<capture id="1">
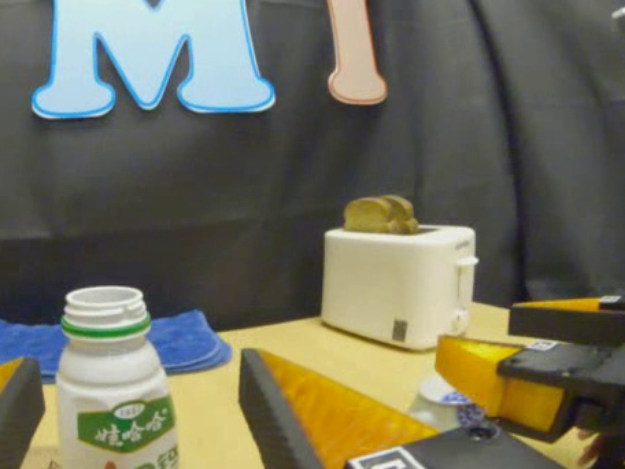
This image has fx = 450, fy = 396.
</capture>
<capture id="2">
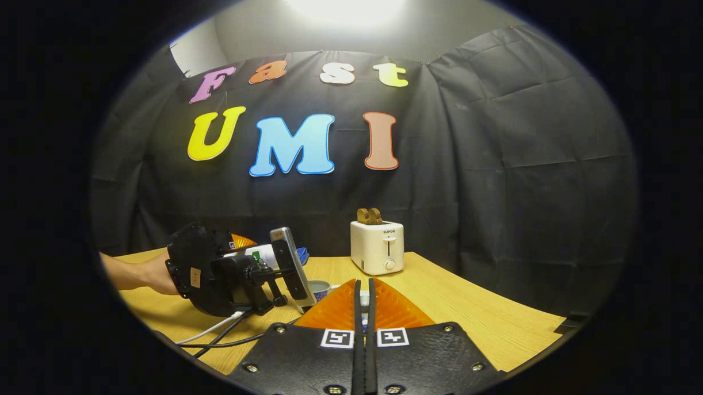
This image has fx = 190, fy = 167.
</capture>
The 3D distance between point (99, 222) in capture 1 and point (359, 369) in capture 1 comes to 43 centimeters.
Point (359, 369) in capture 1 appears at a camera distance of 55 centimeters.
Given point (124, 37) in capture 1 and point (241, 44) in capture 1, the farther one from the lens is point (241, 44) in capture 1.
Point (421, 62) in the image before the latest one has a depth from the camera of 89 centimeters.
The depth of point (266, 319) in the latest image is 24 centimeters.
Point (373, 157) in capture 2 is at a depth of 77 centimeters.
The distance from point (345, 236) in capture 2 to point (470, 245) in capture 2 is 49 centimeters.
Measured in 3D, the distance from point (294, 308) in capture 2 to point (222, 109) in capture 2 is 105 centimeters.
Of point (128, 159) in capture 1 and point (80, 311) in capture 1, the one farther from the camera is point (128, 159) in capture 1.
